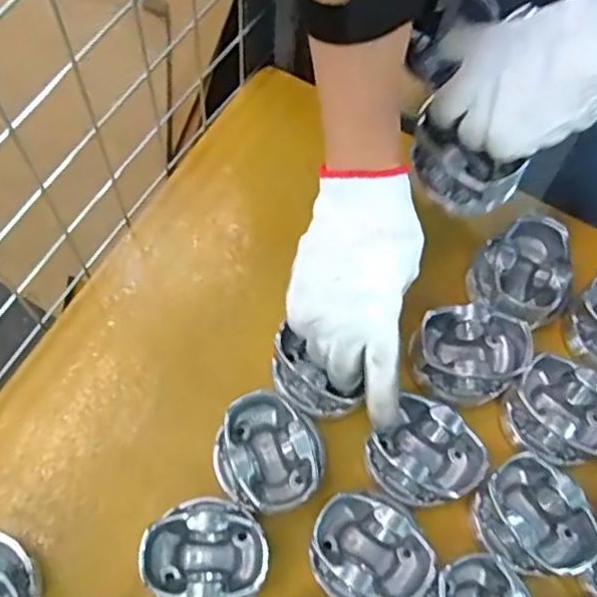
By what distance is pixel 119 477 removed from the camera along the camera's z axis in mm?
490

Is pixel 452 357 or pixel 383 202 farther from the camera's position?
pixel 452 357

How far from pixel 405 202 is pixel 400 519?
21.0 centimetres

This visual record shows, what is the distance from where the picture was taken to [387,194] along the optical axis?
1.368 ft

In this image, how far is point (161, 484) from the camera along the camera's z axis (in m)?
0.495

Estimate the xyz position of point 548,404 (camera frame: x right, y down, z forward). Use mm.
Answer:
(190, 82, 480)

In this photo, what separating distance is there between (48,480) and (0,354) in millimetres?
414

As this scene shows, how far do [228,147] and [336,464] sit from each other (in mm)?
296

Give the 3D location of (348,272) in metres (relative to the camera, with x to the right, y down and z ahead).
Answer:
(0.032, -0.016, 0.414)

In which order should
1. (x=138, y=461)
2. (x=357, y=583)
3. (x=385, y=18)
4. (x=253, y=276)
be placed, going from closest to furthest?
(x=385, y=18) → (x=357, y=583) → (x=138, y=461) → (x=253, y=276)

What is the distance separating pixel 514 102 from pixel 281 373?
0.791 ft

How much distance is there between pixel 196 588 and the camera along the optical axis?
1.280ft

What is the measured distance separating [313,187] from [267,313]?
128 millimetres

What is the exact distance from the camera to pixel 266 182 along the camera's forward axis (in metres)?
0.579

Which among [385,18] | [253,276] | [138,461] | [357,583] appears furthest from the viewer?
[253,276]

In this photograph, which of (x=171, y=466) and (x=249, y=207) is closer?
(x=171, y=466)

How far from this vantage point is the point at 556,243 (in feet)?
1.687

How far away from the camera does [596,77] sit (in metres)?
0.380

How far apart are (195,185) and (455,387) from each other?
0.917 feet

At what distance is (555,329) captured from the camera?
52.5cm

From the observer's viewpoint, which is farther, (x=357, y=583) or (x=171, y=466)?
(x=171, y=466)

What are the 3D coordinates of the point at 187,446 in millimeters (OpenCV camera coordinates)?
(-93, 124, 515)

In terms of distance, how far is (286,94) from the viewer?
0.613 meters
